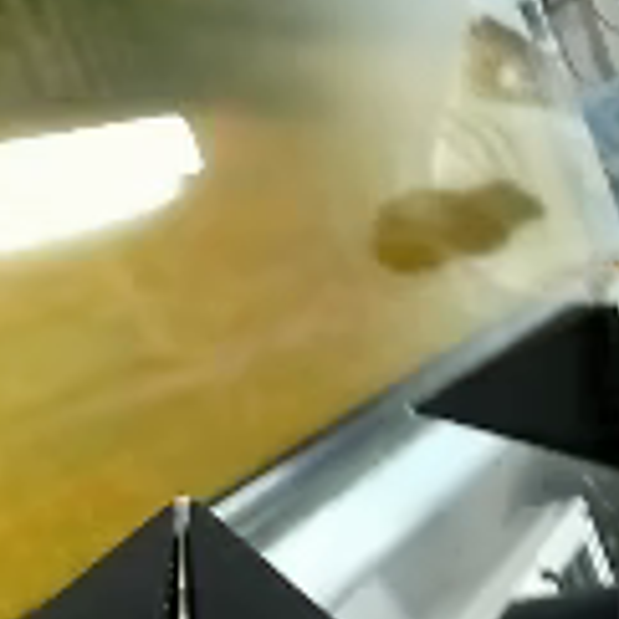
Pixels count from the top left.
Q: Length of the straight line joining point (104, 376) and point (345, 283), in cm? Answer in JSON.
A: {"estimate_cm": 23.0}
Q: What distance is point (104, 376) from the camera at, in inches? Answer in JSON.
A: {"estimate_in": 20.0}
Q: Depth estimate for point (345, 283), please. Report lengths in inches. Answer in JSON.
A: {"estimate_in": 27.9}
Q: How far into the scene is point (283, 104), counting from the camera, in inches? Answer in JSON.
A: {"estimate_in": 27.7}
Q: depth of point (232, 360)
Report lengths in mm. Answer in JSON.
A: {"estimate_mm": 592}
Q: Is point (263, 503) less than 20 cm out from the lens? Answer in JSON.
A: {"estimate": false}
